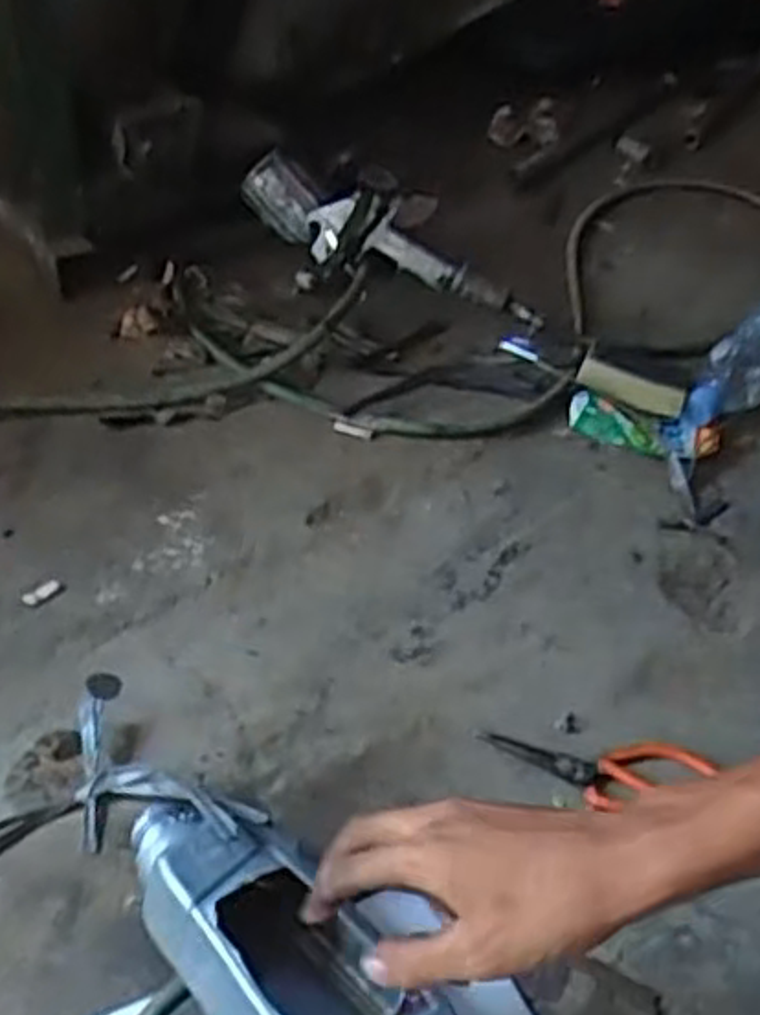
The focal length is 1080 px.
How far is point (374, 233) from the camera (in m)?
1.094
